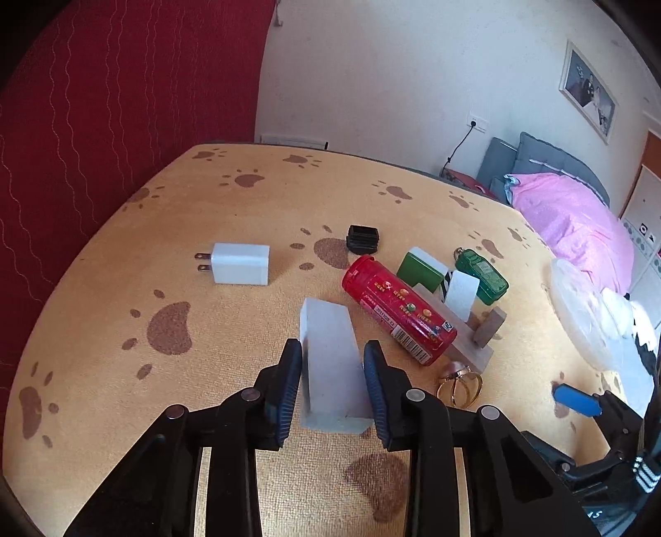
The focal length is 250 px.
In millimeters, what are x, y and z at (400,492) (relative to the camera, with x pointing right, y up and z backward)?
(40, -123, -105)

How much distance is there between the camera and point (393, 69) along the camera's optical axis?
1069 millimetres

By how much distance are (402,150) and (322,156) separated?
50.15 inches

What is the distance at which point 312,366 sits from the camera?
113 mm

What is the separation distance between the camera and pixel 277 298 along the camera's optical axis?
188mm

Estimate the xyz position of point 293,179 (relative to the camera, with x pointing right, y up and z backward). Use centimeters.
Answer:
(-5.3, 13.9, -33.2)

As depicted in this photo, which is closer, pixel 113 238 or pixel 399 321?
pixel 399 321

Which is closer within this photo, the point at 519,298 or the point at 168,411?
the point at 168,411

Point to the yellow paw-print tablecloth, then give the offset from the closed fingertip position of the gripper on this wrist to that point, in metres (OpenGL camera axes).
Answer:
(123,298), offset (-0.167, 0.021, -0.024)

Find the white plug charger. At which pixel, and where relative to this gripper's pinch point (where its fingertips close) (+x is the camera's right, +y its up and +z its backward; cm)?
(239, 263), offset (-6.4, 4.7, -4.2)

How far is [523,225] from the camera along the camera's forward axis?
1.496 feet

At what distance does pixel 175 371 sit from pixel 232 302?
6.7 cm

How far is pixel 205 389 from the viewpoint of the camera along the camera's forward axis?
13.0 cm

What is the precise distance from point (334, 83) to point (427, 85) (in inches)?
22.46

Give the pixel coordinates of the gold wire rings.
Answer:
(461, 386)

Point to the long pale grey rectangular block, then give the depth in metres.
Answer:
(330, 355), 0.125 metres

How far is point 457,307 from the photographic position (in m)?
0.21

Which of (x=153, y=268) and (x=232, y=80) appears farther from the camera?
(x=232, y=80)

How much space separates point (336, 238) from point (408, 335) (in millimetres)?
128

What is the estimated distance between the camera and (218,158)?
1.180 feet

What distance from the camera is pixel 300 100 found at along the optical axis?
1.21m

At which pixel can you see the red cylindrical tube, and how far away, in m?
(398, 310), 0.168 m
